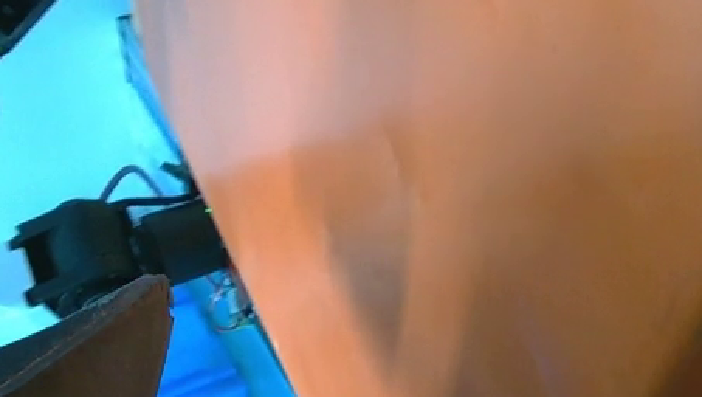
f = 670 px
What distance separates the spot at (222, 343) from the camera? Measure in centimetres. 69.4 centimeters
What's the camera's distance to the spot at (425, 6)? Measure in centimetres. 10.9 centimeters
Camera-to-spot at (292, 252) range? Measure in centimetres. 20.3 centimeters
